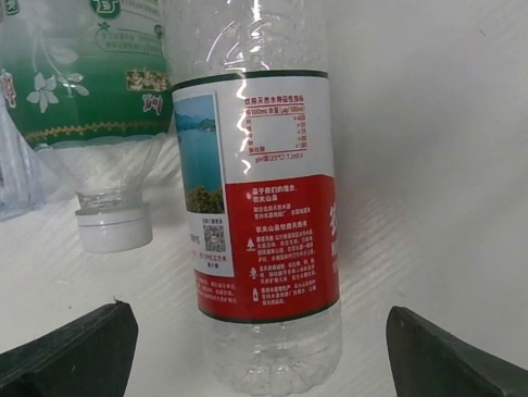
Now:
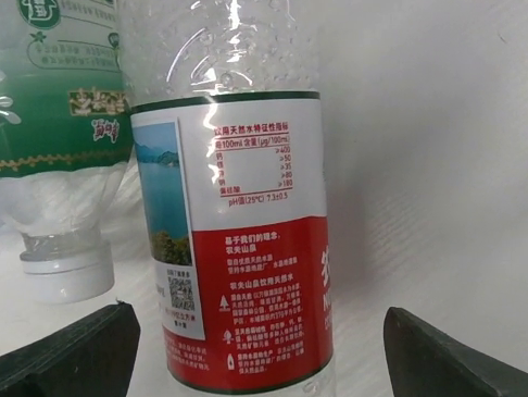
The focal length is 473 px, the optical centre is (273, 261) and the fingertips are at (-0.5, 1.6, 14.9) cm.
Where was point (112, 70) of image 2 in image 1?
[157, 55]
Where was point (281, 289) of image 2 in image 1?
[297, 234]
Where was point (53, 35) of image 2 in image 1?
[115, 25]
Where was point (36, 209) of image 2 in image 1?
[93, 169]
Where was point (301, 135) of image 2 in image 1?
[314, 106]
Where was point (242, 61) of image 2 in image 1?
[267, 45]
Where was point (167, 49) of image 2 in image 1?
[208, 35]
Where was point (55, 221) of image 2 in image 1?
[108, 180]
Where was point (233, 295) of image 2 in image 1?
[258, 237]
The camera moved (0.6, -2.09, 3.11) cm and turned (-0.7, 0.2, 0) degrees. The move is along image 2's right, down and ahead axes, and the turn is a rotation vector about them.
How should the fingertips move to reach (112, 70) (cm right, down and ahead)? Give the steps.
In image 1: (157, 55)
Lens distortion: small
Without the rotation = (157, 55) rotated by (0.7, -0.2, 0) degrees = (155, 48)
Parallax in x = 155 - 112 = 43 px
Pixels from centre = 155 - 273 = -118 px
Depth = (focal length × move right - pixels from centre × move ahead) / parallax = (473 × 0.6 - (-118) × 3.11) / 43 = (283.8 - (-366.98)) / 43 = 650.78 / 43 = 15.1 cm
Right of the camera = (x - centre x) × depth / focal length = (112 - 273) × 15.1 / 473 = -5.1 cm
Down from the camera = (y - centre y) × depth / focal length = (70 - 261) × 15.1 / 473 = -6.1 cm
Offset = (right, down, depth) - fingertips = (-5.1, -6.1, 15.1) - (-0.5, 1.6, 14.9) = (-4.6, -7.7, 0.2) cm
Would the fingertips close on that exact spot? no
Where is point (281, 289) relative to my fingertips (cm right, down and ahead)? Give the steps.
In image 1: (297, 234)
Lens distortion: small
Without the rotation = (297, 234) rotated by (0.7, -0.2, 0) degrees = (295, 228)
Parallax in y = 228 - 289 = -61 px
Pixels from centre = 228 - 261 = -33 px
Depth = (focal length × move down - pixels from centre × move ahead) / parallax = (473 × (-2.09) - (-33) × 3.11) / (-61) = (-988.57 - (-102.63)) / (-61) = -885.94 / (-61) = 14.5 cm
Right of the camera = (x - centre x) × depth / focal length = (281 - 273) × 14.5 / 473 = 0.2 cm
Down from the camera = (y - centre y) × depth / focal length = (289 - 261) × 14.5 / 473 = 0.9 cm
Offset = (right, down, depth) - fingertips = (0.2, 0.9, 14.5) - (-0.5, 1.6, 14.9) = (0.7, -0.7, -0.4) cm
Would the fingertips close on that exact spot? yes
